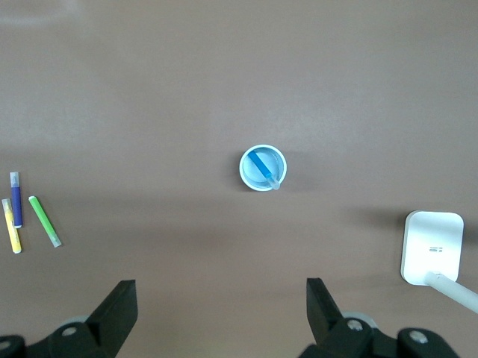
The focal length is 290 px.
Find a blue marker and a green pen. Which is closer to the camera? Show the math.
Blue marker: at (274, 180), depth ≈ 57.3 cm
Green pen: at (37, 206), depth ≈ 66.9 cm
Comparison: 57.3 < 66.9
Closer: blue marker
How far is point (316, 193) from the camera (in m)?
0.65
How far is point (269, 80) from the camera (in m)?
0.63
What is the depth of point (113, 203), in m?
0.67
